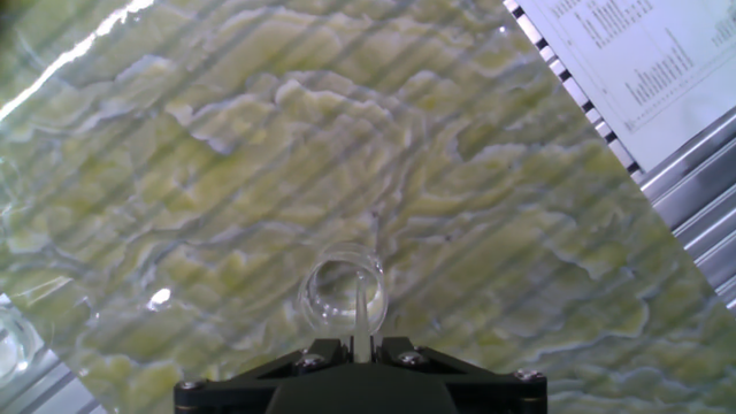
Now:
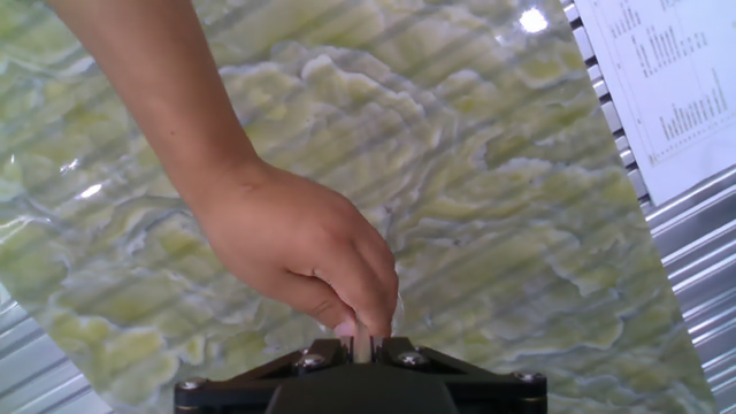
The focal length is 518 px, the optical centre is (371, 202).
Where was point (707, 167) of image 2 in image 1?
[691, 125]
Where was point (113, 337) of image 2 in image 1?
[135, 374]
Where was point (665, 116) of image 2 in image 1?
[631, 82]
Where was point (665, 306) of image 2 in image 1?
[689, 280]
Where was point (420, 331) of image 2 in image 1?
[429, 337]
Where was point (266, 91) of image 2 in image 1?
[246, 119]
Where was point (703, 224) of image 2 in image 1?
[706, 186]
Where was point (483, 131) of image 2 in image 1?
[451, 125]
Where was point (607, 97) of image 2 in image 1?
[566, 74]
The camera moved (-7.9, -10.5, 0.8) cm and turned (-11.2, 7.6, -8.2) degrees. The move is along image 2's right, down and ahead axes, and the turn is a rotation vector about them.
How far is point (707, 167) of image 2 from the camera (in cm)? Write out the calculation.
In image 1: (691, 125)
Lens distortion: small
Corrected for the turn = (691, 125) rotated by (11.2, -7.6, 8.2) degrees = (627, 68)
Disparity in y = 68 − 167 = -99 px
Pixels from centre = 68 − 202 = -134 px
Depth = (focal length × move down − pixels from centre × move ahead) ÷ disparity = (518 × (-10.5) − (-134) × 0.8) ÷ (-99) = (-5439 − (-107.2)) ÷ (-99) = -5331.8 ÷ (-99) = 53.9 cm
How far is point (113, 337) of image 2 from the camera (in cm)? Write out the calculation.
In image 1: (135, 374)
Lens distortion: small
Corrected for the turn = (135, 374) rotated by (11.2, -7.6, 8.2) degrees = (42, 235)
Disparity in y = 235 − 337 = -102 px
Pixels from centre = 235 − 202 = 33 px
Depth = (focal length × move down − pixels from centre × move ahead) ÷ disparity = (518 × (-10.5) − 33 × 0.8) ÷ (-102) = (-5439 − 26.4) ÷ (-102) = -5465.4 ÷ (-102) = 53.6 cm
